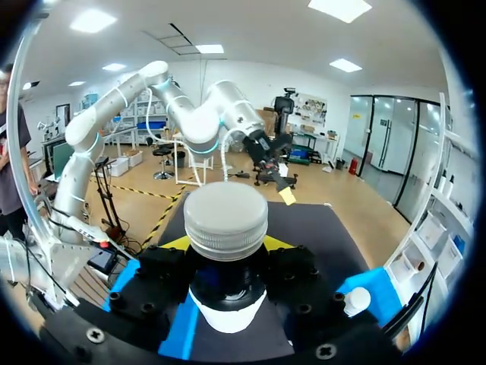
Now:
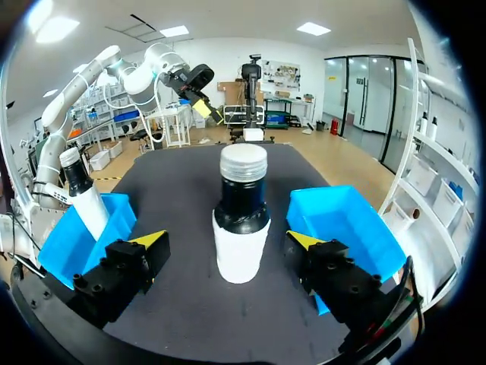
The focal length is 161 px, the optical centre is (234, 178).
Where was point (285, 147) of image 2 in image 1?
[327, 210]
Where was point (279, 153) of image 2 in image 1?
[323, 218]
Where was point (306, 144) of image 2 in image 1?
[325, 183]
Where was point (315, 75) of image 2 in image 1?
[340, 111]
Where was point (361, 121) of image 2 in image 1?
[380, 163]
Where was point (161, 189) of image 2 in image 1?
hidden
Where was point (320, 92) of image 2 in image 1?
[343, 129]
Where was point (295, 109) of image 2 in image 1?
[318, 145]
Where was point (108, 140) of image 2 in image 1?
[128, 145]
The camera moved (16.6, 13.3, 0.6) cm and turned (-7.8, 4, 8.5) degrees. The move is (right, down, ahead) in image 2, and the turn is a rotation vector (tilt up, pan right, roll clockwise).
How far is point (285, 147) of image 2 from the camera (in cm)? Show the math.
In image 1: (327, 210)
Lens distortion: too large to triangulate
Estimated depth: about 69.2 cm
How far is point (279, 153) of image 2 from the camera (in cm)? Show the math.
In image 1: (323, 218)
Lens distortion: too large to triangulate
Estimated depth: about 63.0 cm
